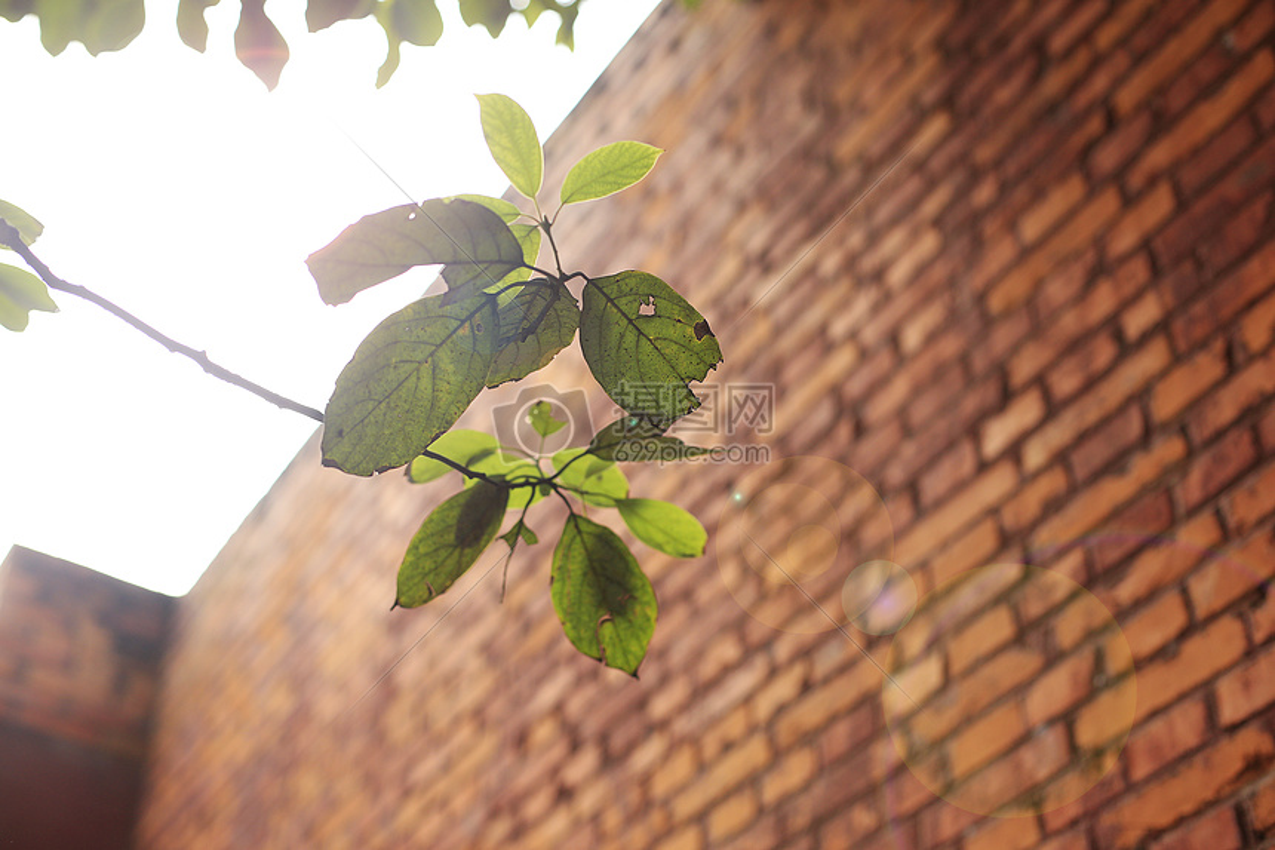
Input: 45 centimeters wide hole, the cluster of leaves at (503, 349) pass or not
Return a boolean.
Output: True
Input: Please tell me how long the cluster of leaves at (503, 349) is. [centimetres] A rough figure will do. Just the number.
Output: 29
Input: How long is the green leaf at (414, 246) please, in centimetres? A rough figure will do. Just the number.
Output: 10
